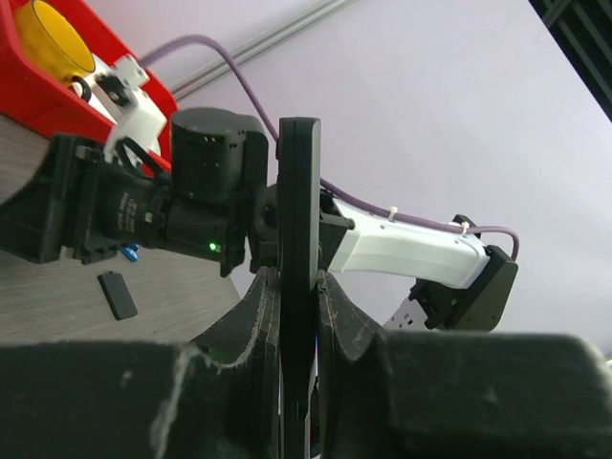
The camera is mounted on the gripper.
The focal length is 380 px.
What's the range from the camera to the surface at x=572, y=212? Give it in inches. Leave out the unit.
32.2
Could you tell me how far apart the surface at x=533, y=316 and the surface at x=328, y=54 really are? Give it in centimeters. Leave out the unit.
76.4
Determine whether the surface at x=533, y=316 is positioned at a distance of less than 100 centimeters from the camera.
yes
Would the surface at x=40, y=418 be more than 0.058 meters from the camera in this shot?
no
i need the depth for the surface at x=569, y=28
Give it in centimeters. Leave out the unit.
212.7
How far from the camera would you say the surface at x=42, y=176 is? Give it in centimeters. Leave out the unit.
27.6
